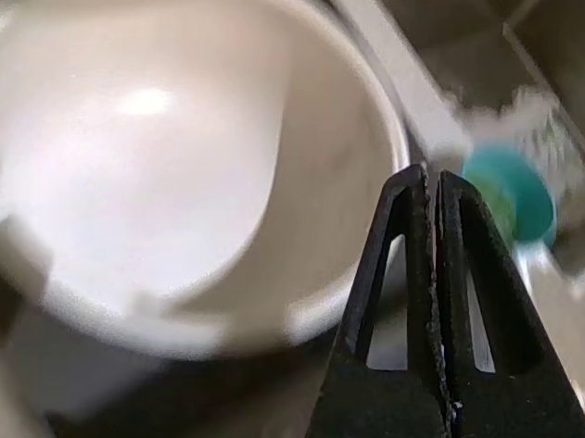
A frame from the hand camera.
The spot at pixel (x=177, y=170) sits forty-seven centimetres from the camera.
In this image, the depth of the spot at pixel (x=370, y=166) is roughly forty centimetres.
From the viewpoint of this photo, the spot at pixel (x=123, y=163) is forty-five centimetres away.
Taking depth into account, the spot at pixel (x=177, y=170) and the spot at pixel (x=316, y=179) are eleven centimetres apart.
From the lens, the spot at pixel (x=540, y=205) is about fifty-nine centimetres away.
